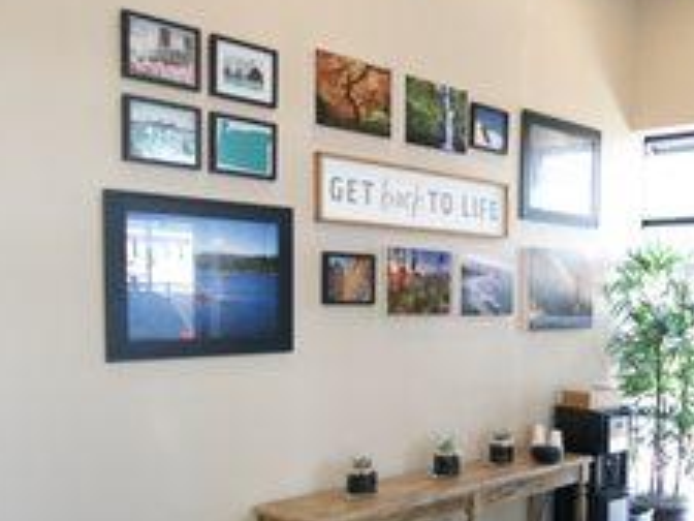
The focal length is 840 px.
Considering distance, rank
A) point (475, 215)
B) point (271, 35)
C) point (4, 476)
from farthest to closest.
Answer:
point (475, 215) > point (271, 35) > point (4, 476)

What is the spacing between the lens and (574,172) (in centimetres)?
481

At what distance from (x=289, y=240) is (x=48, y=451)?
1.18m

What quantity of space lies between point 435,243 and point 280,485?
1370mm

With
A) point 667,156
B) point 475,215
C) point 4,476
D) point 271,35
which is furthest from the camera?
point 667,156

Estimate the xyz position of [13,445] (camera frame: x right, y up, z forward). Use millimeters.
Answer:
(-1024, -601, 2905)

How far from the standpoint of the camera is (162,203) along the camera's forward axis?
3216 millimetres

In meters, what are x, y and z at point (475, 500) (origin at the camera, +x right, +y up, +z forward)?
(0.59, -1.09, 3.69)

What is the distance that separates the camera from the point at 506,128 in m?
4.44

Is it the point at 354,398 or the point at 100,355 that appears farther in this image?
the point at 354,398

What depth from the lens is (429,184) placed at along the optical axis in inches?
160

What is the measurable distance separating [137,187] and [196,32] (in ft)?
2.08

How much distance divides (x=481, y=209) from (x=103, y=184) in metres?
1.91

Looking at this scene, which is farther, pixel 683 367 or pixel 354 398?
pixel 683 367

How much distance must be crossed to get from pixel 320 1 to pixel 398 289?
128cm

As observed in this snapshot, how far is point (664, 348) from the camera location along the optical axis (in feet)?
15.3

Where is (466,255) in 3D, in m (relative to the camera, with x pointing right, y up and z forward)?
(0.63, 0.02, 4.25)

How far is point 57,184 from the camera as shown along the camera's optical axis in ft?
9.94

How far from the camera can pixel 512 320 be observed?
176 inches

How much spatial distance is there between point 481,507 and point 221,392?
52.5 inches

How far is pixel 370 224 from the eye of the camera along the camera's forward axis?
384 cm

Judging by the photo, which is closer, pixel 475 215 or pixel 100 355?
pixel 100 355

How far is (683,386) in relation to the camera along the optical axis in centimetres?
459
